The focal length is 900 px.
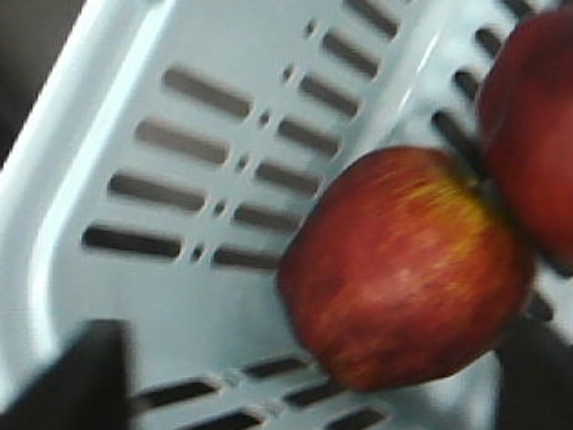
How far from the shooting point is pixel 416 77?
0.340 meters

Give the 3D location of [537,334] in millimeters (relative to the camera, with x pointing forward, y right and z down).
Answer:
(114, 31, 15)

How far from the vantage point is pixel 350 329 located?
11.13 inches

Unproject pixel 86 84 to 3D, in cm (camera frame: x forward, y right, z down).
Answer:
(22.7, -5.0, -3.2)

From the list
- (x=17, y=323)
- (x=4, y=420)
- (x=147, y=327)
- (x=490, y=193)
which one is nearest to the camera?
(x=4, y=420)

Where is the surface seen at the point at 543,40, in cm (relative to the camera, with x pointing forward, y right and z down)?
(27.5, 7.8, -5.3)

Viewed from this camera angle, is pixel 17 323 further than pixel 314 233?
No

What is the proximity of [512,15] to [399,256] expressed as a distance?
0.370 feet

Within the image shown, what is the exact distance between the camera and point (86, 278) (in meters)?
0.239

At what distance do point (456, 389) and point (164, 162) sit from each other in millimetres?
136

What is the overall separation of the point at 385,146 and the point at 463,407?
0.097 meters

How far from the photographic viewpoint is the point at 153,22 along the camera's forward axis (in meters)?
0.231

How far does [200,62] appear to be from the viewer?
0.810 ft

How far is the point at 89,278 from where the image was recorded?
0.240m

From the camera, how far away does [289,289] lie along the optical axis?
0.305 metres

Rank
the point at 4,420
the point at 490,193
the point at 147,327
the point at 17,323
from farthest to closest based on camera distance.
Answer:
1. the point at 490,193
2. the point at 147,327
3. the point at 17,323
4. the point at 4,420

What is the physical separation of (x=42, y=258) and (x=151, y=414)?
51 millimetres

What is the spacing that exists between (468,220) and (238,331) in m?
0.082

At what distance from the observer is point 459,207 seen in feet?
0.917

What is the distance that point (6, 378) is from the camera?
8.66 inches

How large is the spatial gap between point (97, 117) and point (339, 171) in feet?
0.380

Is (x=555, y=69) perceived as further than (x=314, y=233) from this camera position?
No
